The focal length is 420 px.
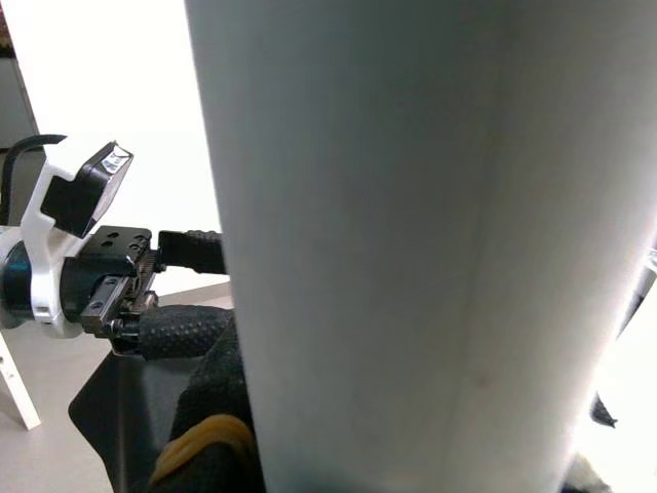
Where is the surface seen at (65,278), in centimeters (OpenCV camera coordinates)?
(-13.3, 1.9, 20.9)

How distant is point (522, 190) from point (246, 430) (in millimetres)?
55

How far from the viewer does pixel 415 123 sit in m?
0.044

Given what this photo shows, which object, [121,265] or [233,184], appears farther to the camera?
[121,265]

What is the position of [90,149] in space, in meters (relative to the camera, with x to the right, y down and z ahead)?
(-0.116, -0.045, 0.201)

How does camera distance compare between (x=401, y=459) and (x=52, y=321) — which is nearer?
(x=401, y=459)

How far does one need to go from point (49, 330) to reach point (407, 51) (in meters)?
0.239

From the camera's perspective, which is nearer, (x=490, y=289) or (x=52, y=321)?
(x=490, y=289)

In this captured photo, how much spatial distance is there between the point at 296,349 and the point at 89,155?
0.611ft

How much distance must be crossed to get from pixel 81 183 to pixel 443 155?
0.192 meters

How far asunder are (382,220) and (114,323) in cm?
21.6

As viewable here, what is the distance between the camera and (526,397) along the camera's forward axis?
0.181 feet

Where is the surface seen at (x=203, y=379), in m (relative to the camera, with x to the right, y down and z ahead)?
(-0.022, 0.024, 0.071)

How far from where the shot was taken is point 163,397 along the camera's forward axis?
0.858ft

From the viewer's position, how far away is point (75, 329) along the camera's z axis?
0.736 ft

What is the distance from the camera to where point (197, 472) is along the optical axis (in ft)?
0.205

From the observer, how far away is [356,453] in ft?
0.205

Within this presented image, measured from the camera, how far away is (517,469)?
0.206 ft

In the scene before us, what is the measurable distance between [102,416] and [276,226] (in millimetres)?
262

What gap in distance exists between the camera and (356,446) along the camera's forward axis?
6.2cm

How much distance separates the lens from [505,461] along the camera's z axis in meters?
0.062
